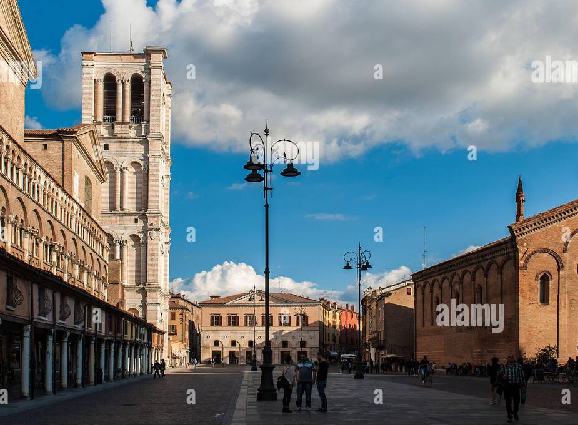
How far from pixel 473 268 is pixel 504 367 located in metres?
46.9

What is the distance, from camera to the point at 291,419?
66.2ft

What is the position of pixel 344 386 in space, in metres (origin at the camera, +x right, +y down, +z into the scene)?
(2.70, 8.46, 41.34)

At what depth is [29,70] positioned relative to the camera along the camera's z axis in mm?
50883

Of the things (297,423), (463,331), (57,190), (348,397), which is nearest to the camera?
(297,423)

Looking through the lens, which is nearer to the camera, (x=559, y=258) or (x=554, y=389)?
(x=554, y=389)

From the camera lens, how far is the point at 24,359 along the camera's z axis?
2972 cm

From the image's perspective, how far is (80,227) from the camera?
61.2 m

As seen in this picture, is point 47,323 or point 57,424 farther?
point 47,323

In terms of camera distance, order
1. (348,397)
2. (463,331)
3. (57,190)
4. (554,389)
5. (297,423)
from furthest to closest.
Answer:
(463,331) > (57,190) > (554,389) > (348,397) > (297,423)

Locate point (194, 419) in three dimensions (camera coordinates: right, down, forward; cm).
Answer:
(-236, 517, 2131)

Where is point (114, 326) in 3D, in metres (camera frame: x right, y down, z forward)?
(-10.66, 6.96, 51.67)

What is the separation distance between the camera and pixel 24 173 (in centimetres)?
4399

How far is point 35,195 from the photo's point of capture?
46376mm

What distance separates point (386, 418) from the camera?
20636 millimetres

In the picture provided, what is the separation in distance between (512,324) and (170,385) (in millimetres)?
24899

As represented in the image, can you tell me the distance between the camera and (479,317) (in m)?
64.4

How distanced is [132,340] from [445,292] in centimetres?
2816

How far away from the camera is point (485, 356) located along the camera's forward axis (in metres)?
62.6

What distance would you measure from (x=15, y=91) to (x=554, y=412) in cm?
3629

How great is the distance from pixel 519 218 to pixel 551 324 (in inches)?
351

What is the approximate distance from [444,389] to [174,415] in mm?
20486
